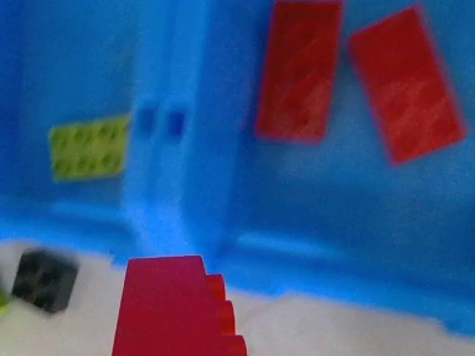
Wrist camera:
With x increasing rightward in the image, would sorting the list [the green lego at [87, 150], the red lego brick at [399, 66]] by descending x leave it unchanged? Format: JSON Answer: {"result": "no"}
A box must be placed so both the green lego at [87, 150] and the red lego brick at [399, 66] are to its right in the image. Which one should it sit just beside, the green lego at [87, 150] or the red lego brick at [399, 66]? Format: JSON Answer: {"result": "the green lego"}
